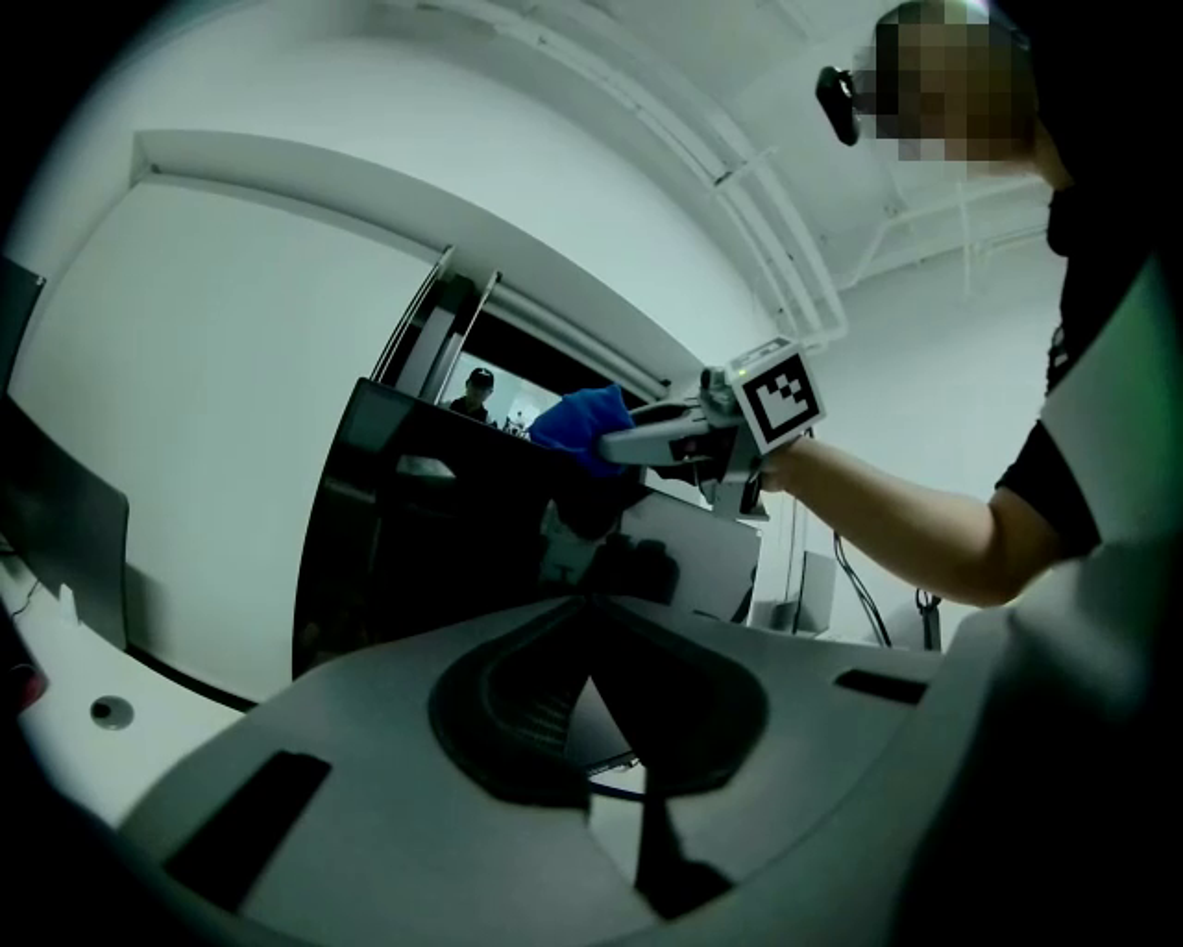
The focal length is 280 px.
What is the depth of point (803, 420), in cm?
18.2
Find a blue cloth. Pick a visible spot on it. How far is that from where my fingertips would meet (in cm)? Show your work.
Where the fingertips would meet: at (606, 594), depth ~ 11.0 cm
Blue cloth: at (573, 426), depth ~ 25.0 cm
Forward = object depth - fingertip depth = 25.0 - 11.0 = 14.0 cm
Right of the fingertips ~ -2.0 cm
Down from the fingertips ~ -8.9 cm
Straight-line distance = sqrt(forward**2 + right**2 + down**2) = sqrt(14.0**2 + (-2.0)**2 + (-8.9)**2) = 16.7 cm
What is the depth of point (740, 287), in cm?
131.6
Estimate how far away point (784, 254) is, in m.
1.126
